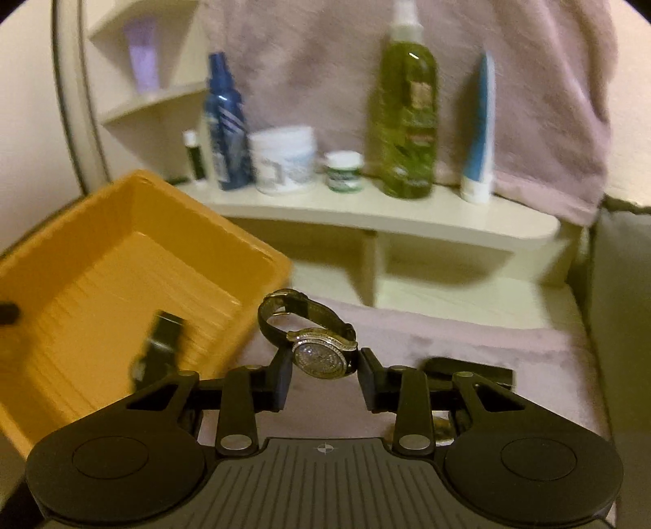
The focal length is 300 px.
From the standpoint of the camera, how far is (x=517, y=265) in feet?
0.934

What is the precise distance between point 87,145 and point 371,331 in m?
0.535

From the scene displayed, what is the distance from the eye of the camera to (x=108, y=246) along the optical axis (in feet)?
0.845

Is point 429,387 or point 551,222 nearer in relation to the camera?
point 429,387

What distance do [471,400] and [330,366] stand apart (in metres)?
0.068

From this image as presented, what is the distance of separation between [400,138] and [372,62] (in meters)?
0.083

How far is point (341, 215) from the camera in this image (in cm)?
23.6

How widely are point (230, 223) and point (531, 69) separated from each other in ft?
1.010

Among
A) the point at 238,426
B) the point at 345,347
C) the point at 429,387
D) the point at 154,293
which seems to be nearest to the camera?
the point at 238,426

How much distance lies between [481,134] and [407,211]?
9.0 cm

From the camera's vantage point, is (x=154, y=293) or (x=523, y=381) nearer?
(x=523, y=381)

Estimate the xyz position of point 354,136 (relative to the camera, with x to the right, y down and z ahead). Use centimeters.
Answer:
(3.2, -13.6, 26.6)

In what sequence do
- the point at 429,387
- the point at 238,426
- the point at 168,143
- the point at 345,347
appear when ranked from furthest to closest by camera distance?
1. the point at 168,143
2. the point at 345,347
3. the point at 429,387
4. the point at 238,426

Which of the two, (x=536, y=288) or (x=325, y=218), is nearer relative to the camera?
(x=325, y=218)

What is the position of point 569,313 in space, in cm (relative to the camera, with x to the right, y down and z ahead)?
(26.3, 3.6, 24.0)

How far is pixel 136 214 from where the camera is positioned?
0.280 meters

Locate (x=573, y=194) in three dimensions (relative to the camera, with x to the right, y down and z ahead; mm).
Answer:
(235, -79, 202)

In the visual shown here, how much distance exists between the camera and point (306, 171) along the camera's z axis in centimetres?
26.4

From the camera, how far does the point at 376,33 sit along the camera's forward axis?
19.6 centimetres

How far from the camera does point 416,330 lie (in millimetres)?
248

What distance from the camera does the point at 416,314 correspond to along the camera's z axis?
262 millimetres

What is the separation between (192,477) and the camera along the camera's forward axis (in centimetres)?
4.3

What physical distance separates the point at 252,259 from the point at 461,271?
0.222m
